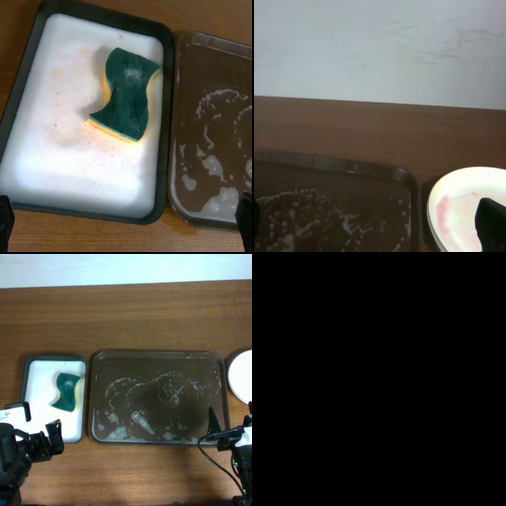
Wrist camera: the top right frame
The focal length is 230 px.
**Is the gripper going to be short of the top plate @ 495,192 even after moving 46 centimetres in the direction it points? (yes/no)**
no

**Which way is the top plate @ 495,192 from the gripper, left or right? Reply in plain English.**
The top plate @ 495,192? right.

